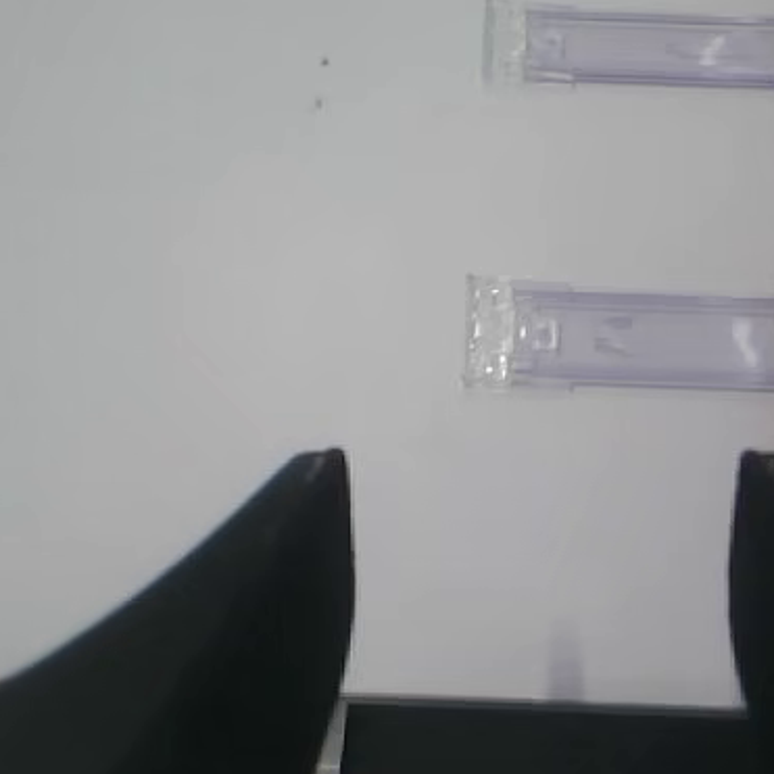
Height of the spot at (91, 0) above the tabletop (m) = 0.000
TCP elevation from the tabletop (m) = 0.189
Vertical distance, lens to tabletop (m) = 0.308
